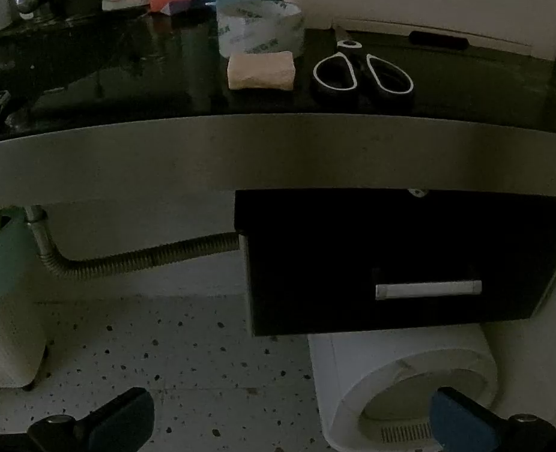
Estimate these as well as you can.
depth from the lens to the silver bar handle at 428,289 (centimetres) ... 53.3
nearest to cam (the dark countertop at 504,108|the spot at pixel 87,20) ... dark countertop at 504,108
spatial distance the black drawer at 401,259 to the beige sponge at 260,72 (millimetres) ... 297
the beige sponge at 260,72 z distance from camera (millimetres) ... 342
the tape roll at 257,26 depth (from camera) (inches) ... 14.9
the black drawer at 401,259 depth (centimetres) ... 52.9
